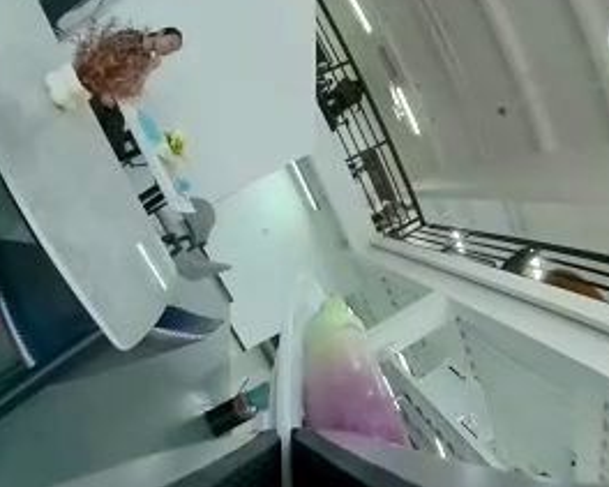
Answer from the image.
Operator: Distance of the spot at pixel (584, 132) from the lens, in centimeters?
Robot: 471.9
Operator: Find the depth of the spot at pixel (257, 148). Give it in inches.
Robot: 145.7
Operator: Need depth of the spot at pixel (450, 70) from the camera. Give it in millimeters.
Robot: 6520
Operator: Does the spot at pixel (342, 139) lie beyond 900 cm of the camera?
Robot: no
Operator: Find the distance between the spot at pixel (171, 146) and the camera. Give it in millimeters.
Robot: 2046
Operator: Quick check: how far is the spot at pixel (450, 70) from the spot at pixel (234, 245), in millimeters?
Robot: 5595
